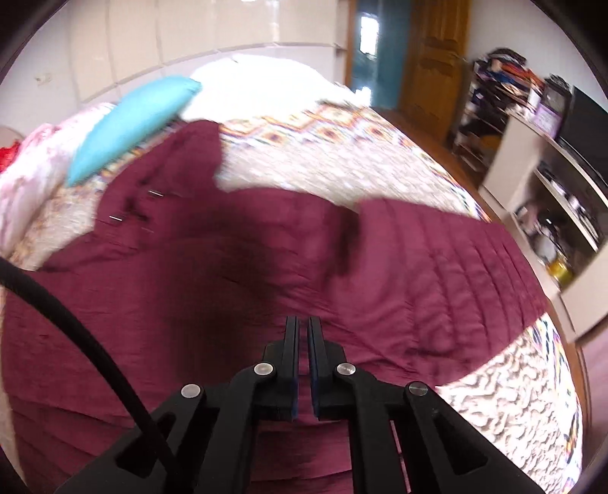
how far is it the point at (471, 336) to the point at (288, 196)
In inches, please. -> 8.8 inches.
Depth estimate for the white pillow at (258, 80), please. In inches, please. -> 18.0 inches.
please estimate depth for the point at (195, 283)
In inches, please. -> 7.0 inches.
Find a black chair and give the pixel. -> Not in frame.
